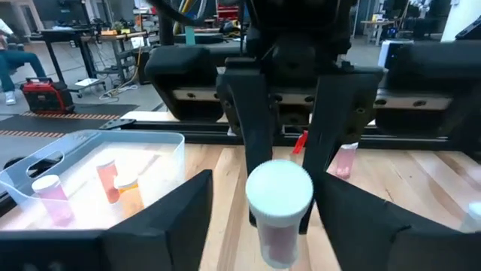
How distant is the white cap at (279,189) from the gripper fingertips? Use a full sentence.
The gap between the jaw tips and the white cap at (279,189) is about 1.7 centimeters.
